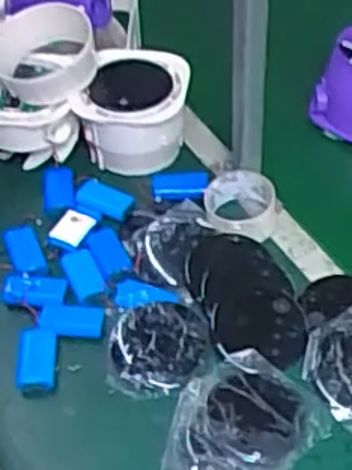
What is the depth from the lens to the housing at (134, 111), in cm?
106.3
